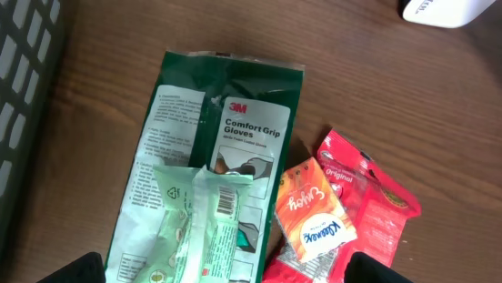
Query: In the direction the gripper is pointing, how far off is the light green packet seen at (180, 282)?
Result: 85 mm
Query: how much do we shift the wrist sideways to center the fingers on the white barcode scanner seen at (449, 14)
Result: 259 mm right
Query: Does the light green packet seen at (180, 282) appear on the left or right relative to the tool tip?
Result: Left
